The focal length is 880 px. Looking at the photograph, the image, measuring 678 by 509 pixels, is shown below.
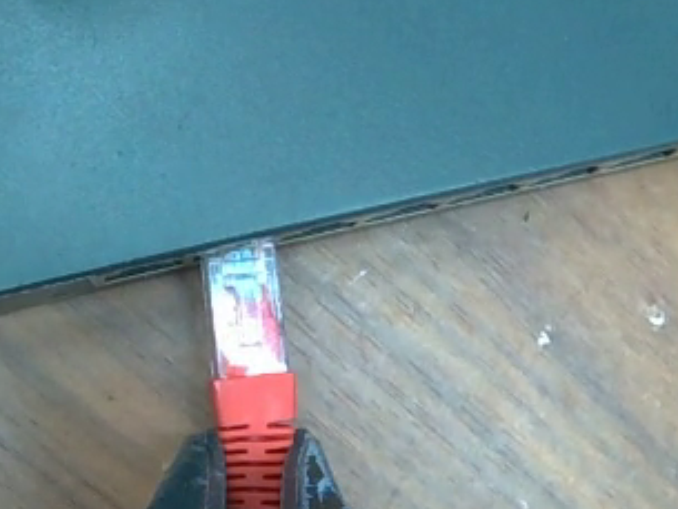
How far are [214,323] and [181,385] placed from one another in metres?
0.02

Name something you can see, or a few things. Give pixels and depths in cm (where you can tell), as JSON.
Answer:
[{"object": "plug", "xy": [241, 312], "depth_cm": 13.6}, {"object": "switch", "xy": [379, 5], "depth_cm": 13.6}, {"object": "red cable", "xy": [256, 416]}]

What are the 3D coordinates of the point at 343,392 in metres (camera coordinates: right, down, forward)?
(0.001, 0.024, 0.154)

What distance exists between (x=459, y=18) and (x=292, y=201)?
0.04 meters

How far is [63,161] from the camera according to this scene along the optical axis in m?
0.12

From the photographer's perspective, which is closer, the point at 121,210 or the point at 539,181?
the point at 121,210

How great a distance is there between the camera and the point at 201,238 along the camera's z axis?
12.7 cm

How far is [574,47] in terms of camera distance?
0.14m

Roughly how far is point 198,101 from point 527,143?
0.164ft

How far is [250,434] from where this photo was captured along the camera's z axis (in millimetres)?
135

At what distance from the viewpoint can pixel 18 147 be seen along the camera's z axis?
4.85 inches

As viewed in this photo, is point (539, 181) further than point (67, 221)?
Yes

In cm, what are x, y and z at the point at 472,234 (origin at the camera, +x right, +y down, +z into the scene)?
(2.4, -0.3, 16.2)

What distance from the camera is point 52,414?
0.14 m

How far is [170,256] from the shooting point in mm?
128

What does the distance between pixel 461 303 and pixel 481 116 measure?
0.123 feet

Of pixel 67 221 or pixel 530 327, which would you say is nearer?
pixel 67 221

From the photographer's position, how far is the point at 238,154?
0.426 feet
